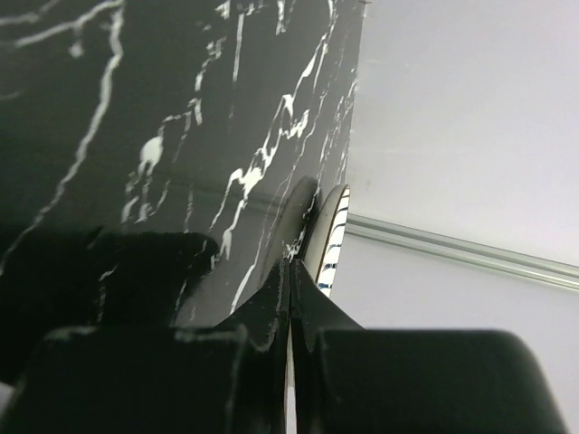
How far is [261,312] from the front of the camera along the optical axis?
90 mm

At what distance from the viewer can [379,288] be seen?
0.564 m

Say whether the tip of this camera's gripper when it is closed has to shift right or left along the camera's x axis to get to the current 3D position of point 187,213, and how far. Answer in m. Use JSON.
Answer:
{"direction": "left", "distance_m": 0.026}

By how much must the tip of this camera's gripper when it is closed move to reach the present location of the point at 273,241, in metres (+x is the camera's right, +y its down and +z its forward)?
(-0.009, -0.008, 0.041)

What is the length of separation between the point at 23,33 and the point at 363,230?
58.2 cm

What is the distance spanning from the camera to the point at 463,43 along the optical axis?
1.034 feet

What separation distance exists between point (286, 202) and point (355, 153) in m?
0.308

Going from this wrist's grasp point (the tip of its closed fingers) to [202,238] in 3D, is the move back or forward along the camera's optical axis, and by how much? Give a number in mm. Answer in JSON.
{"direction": "back", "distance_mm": 45}

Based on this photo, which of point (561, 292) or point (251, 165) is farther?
point (561, 292)

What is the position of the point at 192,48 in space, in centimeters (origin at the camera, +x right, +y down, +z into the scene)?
(-2.2, -3.8, 7.7)

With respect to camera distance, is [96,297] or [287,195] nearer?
[96,297]

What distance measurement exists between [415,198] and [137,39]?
510 millimetres

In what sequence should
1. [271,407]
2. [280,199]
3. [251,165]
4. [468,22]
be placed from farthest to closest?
[468,22], [280,199], [251,165], [271,407]

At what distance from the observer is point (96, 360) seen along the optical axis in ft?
0.107

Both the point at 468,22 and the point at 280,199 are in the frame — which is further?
the point at 468,22

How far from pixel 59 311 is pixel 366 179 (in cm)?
49.3

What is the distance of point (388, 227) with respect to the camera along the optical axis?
0.598 m

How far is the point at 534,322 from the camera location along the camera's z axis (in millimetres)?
528

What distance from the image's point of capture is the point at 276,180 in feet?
0.552

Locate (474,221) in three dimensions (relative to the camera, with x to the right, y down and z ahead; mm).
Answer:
(272, 0, 528)

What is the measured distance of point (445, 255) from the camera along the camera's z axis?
57.8 cm

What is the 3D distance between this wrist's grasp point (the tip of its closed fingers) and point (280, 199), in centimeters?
4.5

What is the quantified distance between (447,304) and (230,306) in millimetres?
493

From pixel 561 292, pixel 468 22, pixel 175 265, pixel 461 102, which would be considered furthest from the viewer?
pixel 561 292

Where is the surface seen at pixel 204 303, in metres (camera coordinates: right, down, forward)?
(-0.029, 0.027, 0.117)

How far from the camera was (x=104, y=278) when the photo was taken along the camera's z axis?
0.067m

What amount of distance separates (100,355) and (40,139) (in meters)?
0.032
